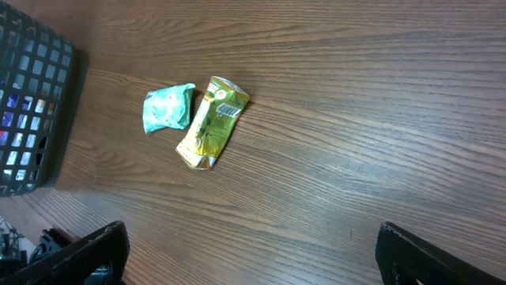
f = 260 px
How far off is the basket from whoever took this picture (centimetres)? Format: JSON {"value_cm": 51.9}
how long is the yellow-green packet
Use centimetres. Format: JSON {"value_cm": 13.5}
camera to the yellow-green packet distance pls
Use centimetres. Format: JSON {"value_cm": 36.6}
